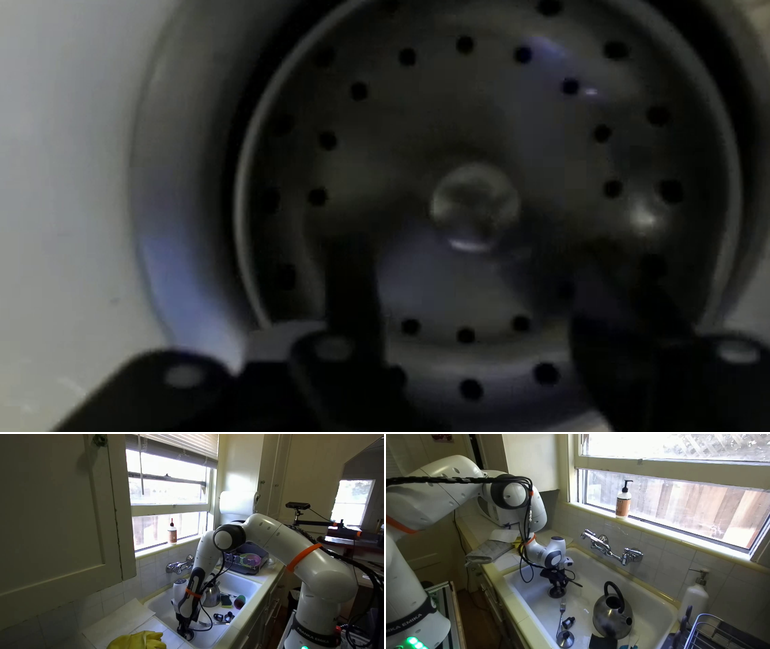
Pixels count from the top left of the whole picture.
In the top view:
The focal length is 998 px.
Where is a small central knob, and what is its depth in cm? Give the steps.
Location: (476, 206)
Edge pixels: (447, 171), (500, 239)
Span in pixels = sqrt((500 - 447)^2 + (239 - 171)^2) = 86 px
Real span ≈ 1.4 cm
Depth = focal length * real span / span in pixels = 998 * 1.4 / 86 = 16.2 cm
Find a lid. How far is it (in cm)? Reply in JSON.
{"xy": [459, 106], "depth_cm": 15.2}
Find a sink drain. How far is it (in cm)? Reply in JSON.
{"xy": [185, 145], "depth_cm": 15.4}
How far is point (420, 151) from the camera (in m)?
0.155
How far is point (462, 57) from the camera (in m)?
0.150
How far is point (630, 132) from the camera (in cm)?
15.2
